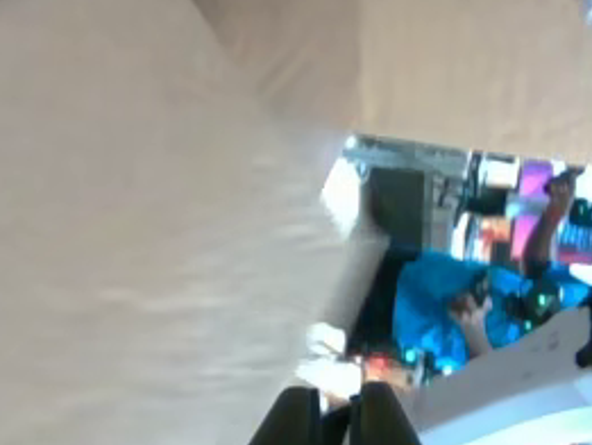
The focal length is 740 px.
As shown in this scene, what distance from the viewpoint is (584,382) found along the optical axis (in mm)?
384

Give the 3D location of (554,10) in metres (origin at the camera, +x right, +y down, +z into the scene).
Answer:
(0.298, -0.244, 0.820)

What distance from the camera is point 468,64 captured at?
35.18 inches

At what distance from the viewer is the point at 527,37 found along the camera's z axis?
33.52 inches

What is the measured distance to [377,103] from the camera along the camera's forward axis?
96.2cm

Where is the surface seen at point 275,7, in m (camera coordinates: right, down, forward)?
(-0.018, -0.190, 0.640)

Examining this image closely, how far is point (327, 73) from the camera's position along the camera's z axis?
82.1 cm

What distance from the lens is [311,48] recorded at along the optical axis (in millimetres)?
754

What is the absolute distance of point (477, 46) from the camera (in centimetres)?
87.6

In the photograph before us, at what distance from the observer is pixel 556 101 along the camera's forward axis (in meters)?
0.89

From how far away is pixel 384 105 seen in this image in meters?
0.96
